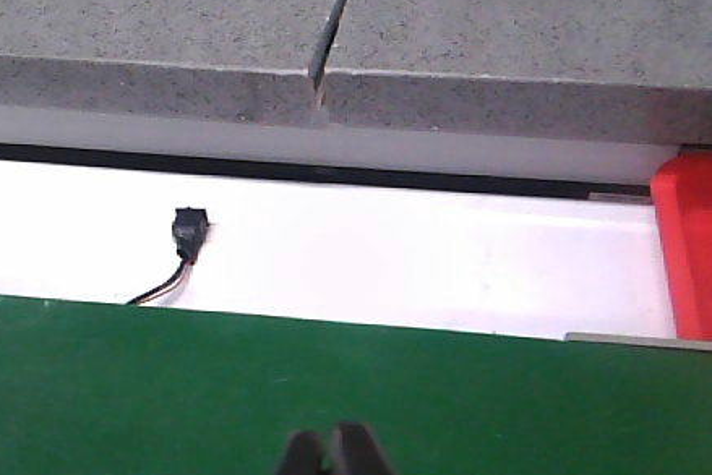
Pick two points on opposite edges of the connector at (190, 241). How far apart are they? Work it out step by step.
True size ~ 3.7 cm
Edge pixels: (190, 208), (190, 263)
Size in pixels = 263 - 208 = 55 px
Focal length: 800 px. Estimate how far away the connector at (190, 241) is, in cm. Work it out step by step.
Distance = focal length * true size / size in pixels = 800 * 3.7 / 55 = 53.8 cm
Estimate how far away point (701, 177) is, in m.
0.487
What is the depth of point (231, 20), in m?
0.519
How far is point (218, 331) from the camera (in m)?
0.377
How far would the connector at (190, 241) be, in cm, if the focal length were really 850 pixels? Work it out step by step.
Distance = focal length * true size / size in pixels = 850 * 3.7 / 55 = 57.2 cm
